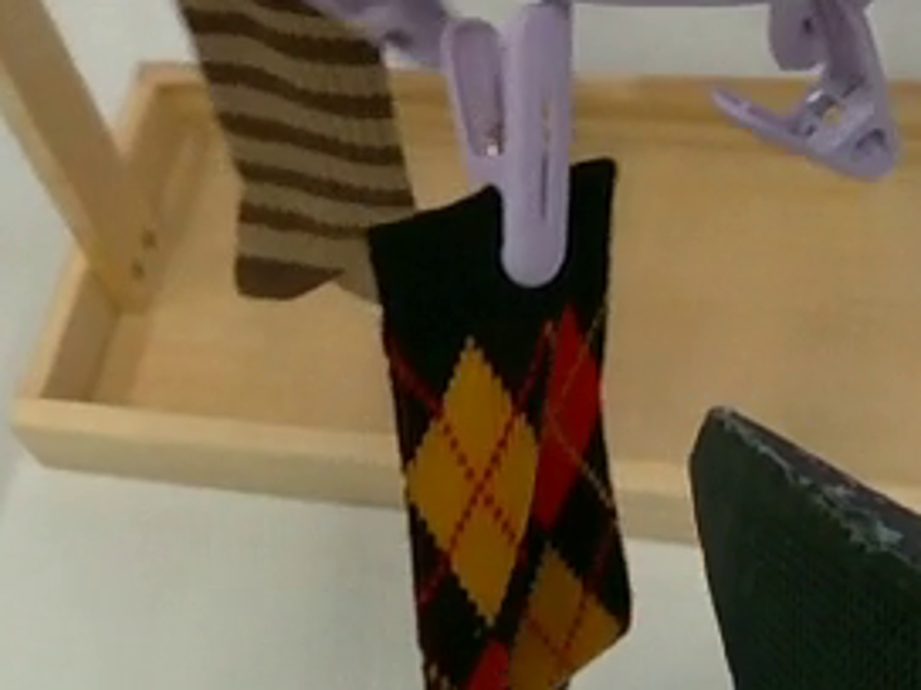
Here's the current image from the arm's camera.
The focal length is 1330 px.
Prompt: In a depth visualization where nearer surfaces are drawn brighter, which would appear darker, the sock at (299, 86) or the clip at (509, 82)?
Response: The sock.

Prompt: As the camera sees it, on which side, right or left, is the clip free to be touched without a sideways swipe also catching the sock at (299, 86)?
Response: Right.

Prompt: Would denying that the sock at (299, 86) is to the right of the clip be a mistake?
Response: No.

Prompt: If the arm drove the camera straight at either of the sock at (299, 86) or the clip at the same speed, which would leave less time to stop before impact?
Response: The clip.

